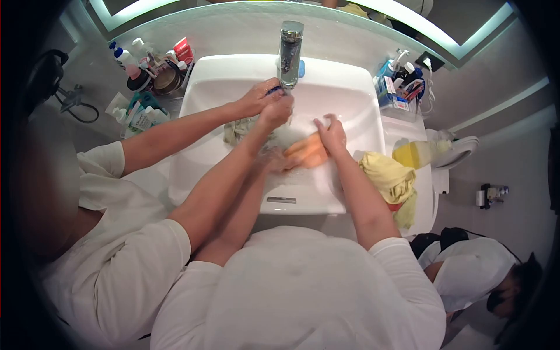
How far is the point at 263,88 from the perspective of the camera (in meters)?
0.352

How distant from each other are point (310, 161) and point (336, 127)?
0.125 m

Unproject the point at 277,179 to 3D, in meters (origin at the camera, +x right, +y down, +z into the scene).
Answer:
(-0.033, 0.034, 0.516)

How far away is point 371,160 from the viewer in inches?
16.57

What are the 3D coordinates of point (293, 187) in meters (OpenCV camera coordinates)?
(0.011, 0.053, 0.502)

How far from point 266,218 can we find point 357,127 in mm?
410

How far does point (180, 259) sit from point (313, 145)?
1.420 feet

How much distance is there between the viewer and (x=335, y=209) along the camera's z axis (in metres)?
0.416

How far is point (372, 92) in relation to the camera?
0.480 meters

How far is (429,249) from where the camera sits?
0.530 metres

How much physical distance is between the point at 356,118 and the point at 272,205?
366 mm

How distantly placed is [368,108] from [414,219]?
0.922m

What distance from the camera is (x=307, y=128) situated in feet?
1.851

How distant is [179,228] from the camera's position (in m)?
0.207

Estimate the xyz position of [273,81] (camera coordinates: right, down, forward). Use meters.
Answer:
(-0.034, -0.190, 0.362)

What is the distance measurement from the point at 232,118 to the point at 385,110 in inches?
19.98

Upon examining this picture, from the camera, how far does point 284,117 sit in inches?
14.57

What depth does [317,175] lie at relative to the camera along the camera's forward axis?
0.530m
